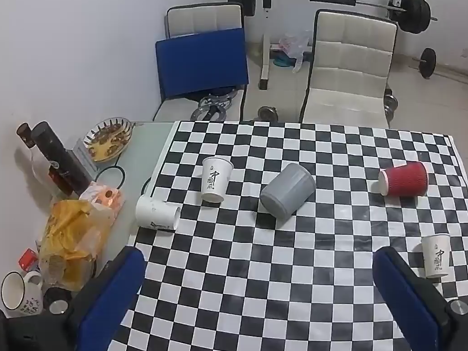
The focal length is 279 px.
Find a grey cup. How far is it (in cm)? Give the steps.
Pixel: (287, 191)
Edges: (274, 177), (301, 205)
Span in pixels = √((301 - 274)² + (205 - 177)²) = 39 px
Actual span ≈ 8.2 cm
Depth = focal length × actual span / span in pixels = 279 × 8.2 / 39 = 58.7 cm
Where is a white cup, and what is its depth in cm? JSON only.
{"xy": [157, 212], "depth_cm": 55.7}
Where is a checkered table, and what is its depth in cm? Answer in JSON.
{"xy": [301, 312], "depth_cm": 47.9}
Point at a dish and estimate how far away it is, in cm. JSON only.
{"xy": [109, 139], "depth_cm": 76.0}
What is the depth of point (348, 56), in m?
1.216
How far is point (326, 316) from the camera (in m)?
0.471
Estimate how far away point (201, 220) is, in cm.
60.9
